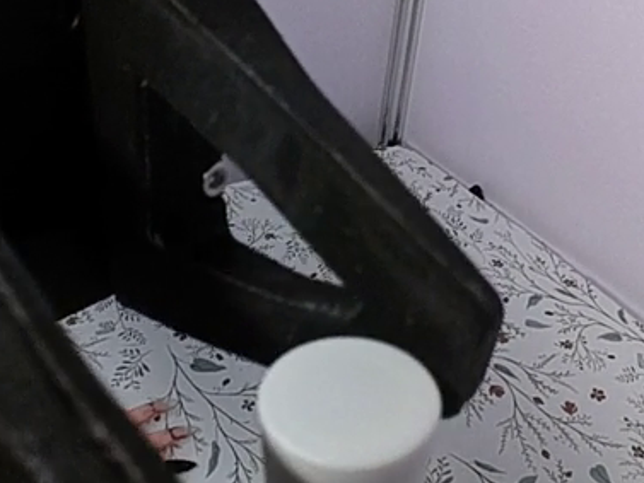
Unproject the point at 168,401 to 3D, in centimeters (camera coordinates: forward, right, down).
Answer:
(48.2, -13.4, 13.9)

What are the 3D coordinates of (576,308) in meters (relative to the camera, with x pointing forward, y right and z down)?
(0.618, 0.290, 0.076)

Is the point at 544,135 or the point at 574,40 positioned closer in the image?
the point at 574,40

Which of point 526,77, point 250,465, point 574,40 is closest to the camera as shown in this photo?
point 250,465

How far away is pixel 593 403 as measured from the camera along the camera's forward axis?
0.507 meters

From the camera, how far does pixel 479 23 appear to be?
740 mm

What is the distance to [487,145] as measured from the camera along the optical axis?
2.583ft

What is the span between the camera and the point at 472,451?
18.12 inches

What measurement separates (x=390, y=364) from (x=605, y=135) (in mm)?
670

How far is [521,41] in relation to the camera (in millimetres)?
688

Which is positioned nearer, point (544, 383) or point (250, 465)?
point (250, 465)

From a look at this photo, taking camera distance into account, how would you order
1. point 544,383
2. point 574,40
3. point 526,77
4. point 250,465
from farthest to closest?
point 526,77 → point 574,40 → point 544,383 → point 250,465

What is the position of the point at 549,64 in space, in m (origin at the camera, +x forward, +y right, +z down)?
(0.659, 0.280, -0.219)

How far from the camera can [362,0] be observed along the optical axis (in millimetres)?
799

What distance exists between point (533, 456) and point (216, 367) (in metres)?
0.294

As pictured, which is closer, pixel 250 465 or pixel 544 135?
pixel 250 465

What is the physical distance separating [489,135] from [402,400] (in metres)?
0.788

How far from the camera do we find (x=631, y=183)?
60.3cm

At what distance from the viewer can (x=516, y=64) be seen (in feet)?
2.316

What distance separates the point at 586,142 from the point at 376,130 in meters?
0.386

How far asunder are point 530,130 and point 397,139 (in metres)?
0.279

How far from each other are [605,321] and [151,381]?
19.19 inches

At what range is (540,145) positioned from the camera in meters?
0.709
